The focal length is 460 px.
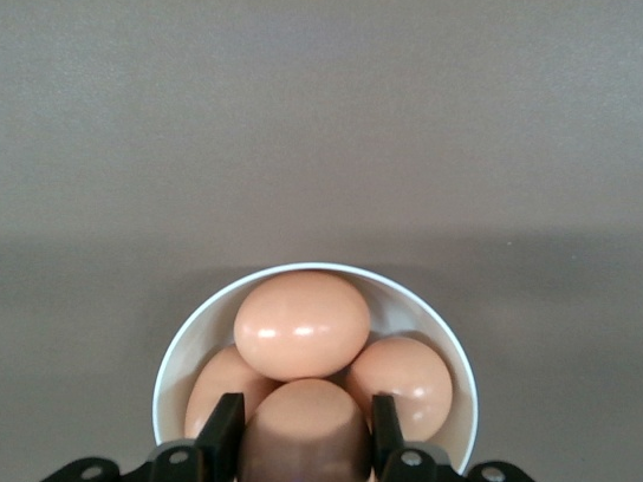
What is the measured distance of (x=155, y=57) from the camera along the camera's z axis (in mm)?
192

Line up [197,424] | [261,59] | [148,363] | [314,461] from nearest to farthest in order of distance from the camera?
1. [314,461]
2. [197,424]
3. [261,59]
4. [148,363]

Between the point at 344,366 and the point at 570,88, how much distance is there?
15.0cm

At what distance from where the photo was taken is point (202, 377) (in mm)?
178

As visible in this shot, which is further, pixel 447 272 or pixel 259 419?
pixel 447 272

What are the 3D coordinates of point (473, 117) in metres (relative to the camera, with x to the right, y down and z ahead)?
(0.065, -0.052, 0.193)

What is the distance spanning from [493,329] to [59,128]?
0.21 m

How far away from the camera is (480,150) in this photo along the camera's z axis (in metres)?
0.20

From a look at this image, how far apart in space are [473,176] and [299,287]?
9.2 centimetres

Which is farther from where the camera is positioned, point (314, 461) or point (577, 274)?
point (577, 274)

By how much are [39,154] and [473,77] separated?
0.611 feet

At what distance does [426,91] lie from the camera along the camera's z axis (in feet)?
0.63

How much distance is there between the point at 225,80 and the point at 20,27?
84 mm

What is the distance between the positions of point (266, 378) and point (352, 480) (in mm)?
50

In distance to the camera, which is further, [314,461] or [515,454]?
[515,454]

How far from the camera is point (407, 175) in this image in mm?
197

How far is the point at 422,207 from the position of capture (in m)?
0.20

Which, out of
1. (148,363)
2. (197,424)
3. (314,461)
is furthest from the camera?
(148,363)

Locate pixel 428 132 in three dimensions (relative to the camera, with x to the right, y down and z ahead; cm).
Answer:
(4.6, -4.6, 19.4)

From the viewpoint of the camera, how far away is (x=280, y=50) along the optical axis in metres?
0.19

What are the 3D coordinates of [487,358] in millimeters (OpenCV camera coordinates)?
(78, 55, 210)

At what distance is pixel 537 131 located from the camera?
19.3 centimetres

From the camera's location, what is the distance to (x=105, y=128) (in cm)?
19.7
